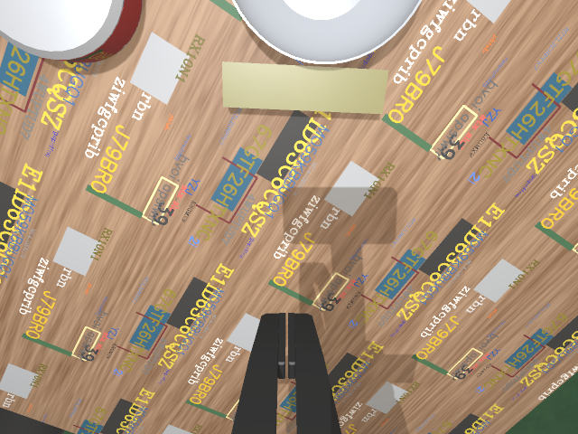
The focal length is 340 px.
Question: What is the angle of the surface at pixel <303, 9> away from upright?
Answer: 90 deg

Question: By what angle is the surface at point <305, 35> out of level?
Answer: 38 deg

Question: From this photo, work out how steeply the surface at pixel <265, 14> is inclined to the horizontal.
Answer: 41 deg

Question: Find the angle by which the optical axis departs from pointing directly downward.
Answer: 21 deg

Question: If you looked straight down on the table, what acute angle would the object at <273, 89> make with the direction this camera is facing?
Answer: 83 deg

